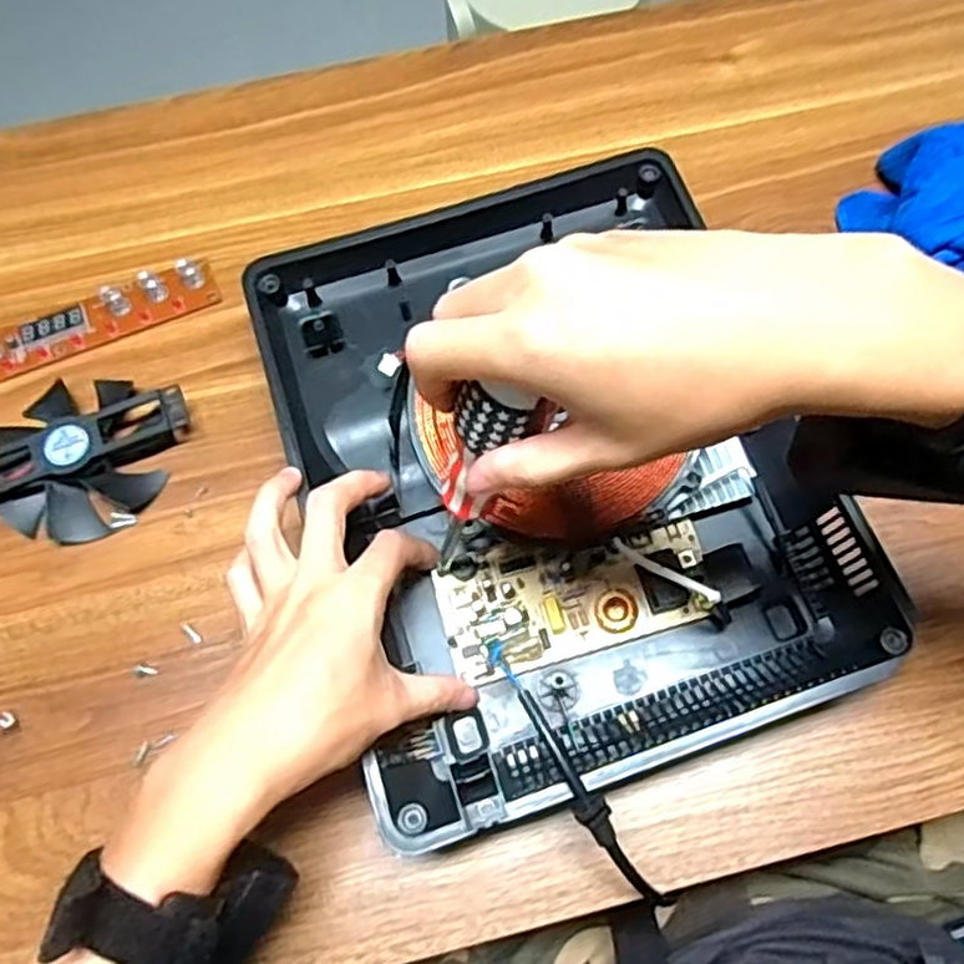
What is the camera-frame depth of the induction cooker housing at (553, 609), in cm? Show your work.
Edge pixels: (495, 192), (660, 769)
Real size parallel to the image plane ≈ 33.9 cm
Apparent size = √((660 − 495)² + (769 − 192)²) = 600 px
Focal length ≈ 830 px
Distance = focal length × real size / apparent size = 830 × 33.9 / 600 = 46.9 cm
